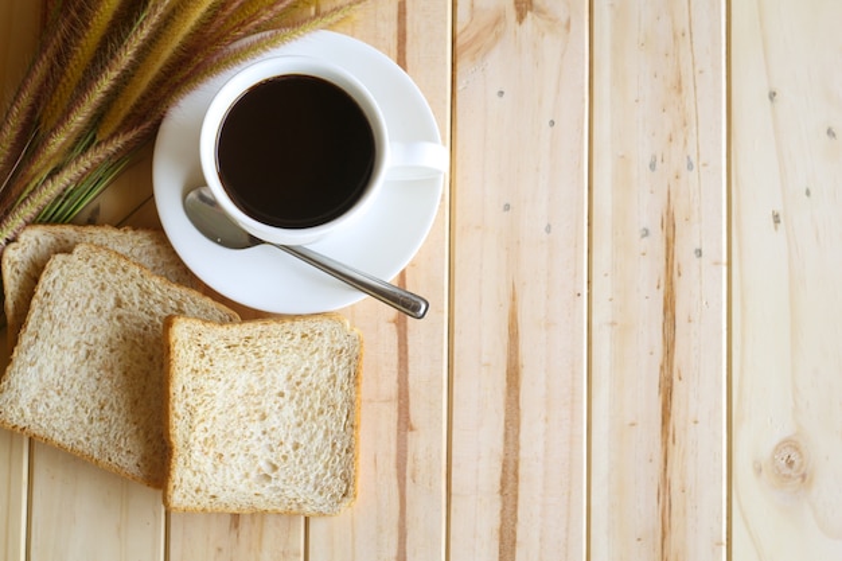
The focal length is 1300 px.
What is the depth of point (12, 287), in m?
0.667
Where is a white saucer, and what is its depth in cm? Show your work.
Location: (349, 244)
Endpoints: (179, 254), (437, 131)
Size in pixels = sqrt((437 - 179)^2 + (254 - 131)^2) = 286 px
Real size: about 14.3 cm
Depth = focal length * real size / size in pixels = 1300 * 14.3 / 286 = 65.0 cm
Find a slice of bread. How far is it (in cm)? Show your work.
Location: (261, 416)
Endpoints: (183, 510), (342, 319)
Size in pixels = sqrt((342 - 183)^2 + (510 - 319)^2) = 249 px
Real size: about 12.8 cm
Depth = focal length * real size / size in pixels = 1300 * 12.8 / 249 = 66.8 cm
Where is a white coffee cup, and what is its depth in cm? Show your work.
Location: (301, 158)
Endpoints: (199, 144), (447, 163)
Size in pixels = sqrt((447 - 199)^2 + (163 - 144)^2) = 249 px
Real size: about 11.9 cm
Depth = focal length * real size / size in pixels = 1300 * 11.9 / 249 = 62.1 cm
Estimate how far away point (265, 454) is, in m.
0.666
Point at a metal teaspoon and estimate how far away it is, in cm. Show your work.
Location: (335, 268)
Endpoints: (184, 206), (427, 308)
Size in pixels = sqrt((427 - 184)^2 + (308 - 206)^2) = 264 px
Real size: about 13.0 cm
Depth = focal length * real size / size in pixels = 1300 * 13.0 / 264 = 64.0 cm
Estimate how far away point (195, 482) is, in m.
0.660
